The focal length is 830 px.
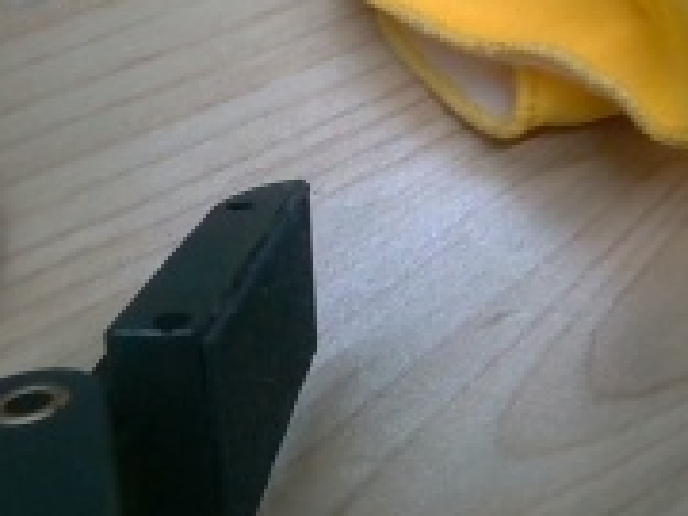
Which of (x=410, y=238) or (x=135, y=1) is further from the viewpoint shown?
(x=135, y=1)

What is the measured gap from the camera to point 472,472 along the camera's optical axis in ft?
0.365

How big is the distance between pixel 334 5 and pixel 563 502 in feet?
0.300

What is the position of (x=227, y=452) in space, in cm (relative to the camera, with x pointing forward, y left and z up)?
(7.2, 0.9, -1.6)

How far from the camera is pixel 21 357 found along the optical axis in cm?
12.3

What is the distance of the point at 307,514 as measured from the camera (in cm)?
11.1

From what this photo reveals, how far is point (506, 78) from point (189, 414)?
0.077 metres

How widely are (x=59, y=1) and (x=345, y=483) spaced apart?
9.8 cm

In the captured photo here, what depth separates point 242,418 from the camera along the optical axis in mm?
77

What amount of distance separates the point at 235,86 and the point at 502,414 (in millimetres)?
69

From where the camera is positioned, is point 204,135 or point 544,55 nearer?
point 544,55

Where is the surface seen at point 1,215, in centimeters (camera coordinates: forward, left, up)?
(13.3, 5.1, 0.7)

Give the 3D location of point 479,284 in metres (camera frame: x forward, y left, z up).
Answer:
(0.122, -0.020, -0.004)

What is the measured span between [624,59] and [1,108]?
0.100 metres

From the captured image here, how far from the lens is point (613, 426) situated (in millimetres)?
112

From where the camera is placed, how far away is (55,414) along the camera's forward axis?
0.218ft

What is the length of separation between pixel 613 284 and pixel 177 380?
73 millimetres

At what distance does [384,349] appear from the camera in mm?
119

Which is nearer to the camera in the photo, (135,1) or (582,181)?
(582,181)

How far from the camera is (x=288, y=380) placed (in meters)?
0.090

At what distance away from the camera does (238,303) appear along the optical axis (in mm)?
76
